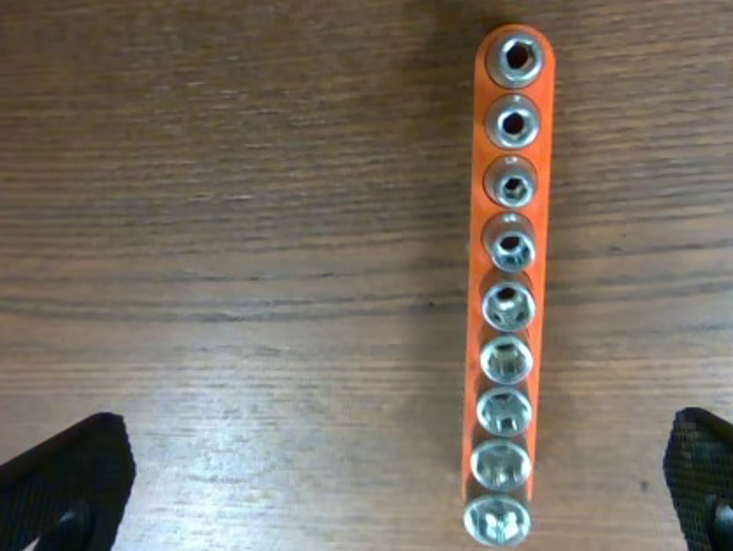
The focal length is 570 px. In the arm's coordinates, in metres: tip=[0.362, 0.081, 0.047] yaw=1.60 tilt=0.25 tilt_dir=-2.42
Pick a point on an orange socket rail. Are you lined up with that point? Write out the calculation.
Orange socket rail: pixel (512, 116)
Going straight down, the gripper lands at: (433, 316)
Gap right in the picture ≈ 0.017 m
Gap up in the picture ≈ 0.052 m
Picture right, in the arm's axes = (cos(yaw), sin(yaw)) = (cos(1.60), sin(1.60)) = (-0.029, 1.000)
Picture up, in the arm's axes = (-sin(yaw), cos(yaw)) = (-1.000, -0.029)
Move = gap right × picture right + gap up × picture up = 0.017 × (-0.029, 1.000) + 0.052 × (-1.000, -0.029) = (-0.052, 0.015) m
Goal = tip + move = (0.362, 0.081) + (-0.052, 0.015) = (0.310, 0.096) m
Length of the move = √((-0.052)² + 0.015²) = 0.054 m
Lined up (within 0.02 m)? 0.054 ≥ 0.02, so no
